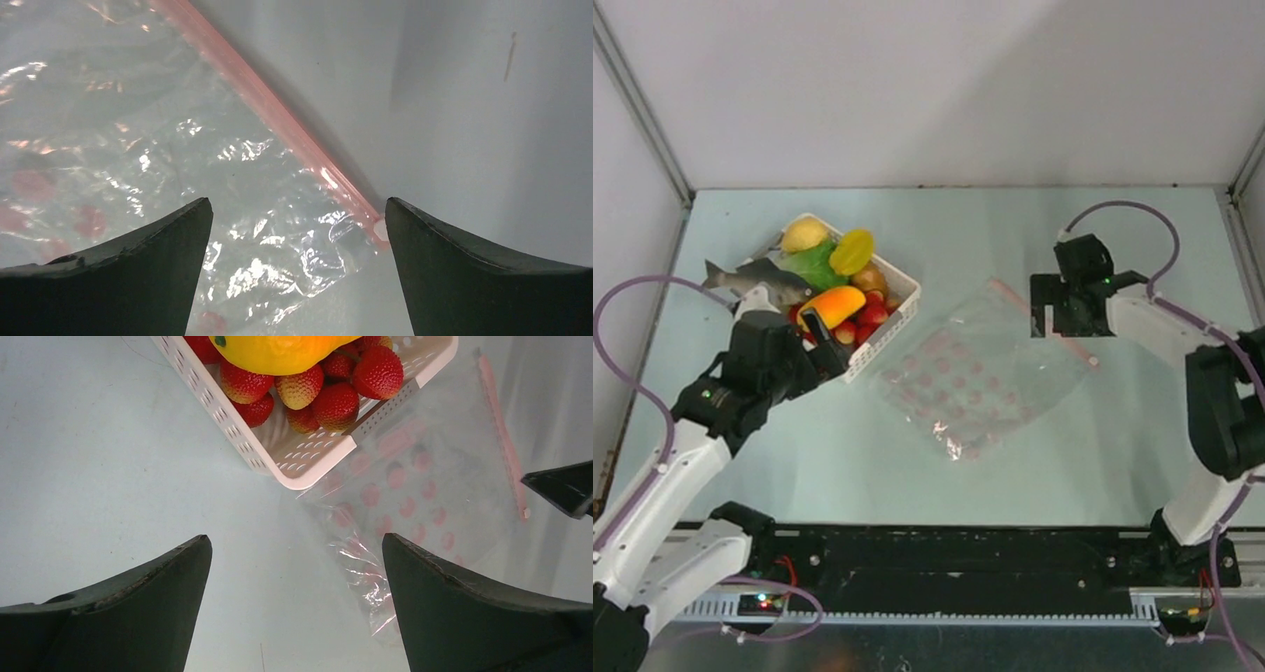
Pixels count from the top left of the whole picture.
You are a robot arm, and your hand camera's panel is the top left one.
Relative to the end effector, the pink zipper near (280, 119) falls on the left.
The approach-axis offset between the TCP and the pink zipper near (280, 119) is 58 mm.
